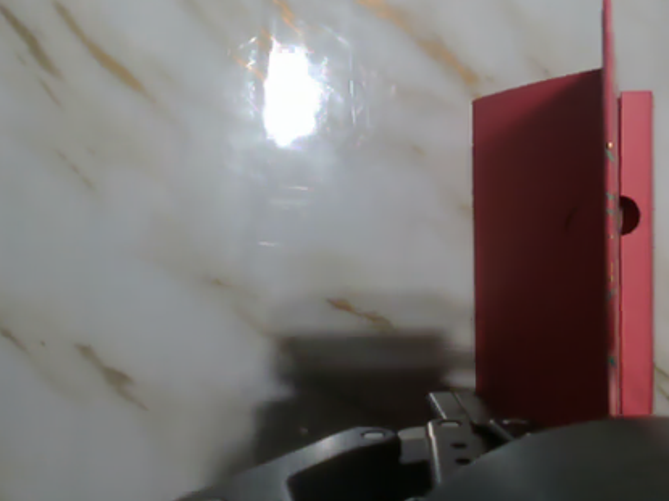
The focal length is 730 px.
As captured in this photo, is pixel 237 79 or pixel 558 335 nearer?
pixel 558 335

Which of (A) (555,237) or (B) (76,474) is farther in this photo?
(B) (76,474)

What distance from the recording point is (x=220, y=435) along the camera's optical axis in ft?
1.41

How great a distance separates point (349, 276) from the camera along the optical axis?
0.42 m

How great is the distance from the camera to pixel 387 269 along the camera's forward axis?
0.43 metres

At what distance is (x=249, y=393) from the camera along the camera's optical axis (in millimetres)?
428

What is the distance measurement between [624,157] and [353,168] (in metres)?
0.15

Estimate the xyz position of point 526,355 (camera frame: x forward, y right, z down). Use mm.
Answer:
(383, 100, 55)

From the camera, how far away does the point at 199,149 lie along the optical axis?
41.5 cm

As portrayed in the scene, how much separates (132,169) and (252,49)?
0.10 metres

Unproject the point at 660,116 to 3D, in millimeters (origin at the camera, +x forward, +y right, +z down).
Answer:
(426, 189, -78)

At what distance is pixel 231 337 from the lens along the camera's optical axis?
1.393ft

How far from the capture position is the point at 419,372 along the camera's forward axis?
1.416 ft

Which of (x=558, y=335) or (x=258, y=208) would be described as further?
(x=258, y=208)

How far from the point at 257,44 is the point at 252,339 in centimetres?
17.0

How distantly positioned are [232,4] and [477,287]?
215 mm

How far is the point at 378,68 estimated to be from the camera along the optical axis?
16.44 inches

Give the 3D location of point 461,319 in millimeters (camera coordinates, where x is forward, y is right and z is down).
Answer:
(431, 75, 41)

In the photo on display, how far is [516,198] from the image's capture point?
38.4 cm

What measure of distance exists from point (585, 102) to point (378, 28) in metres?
0.14

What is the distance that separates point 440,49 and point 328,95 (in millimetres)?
70
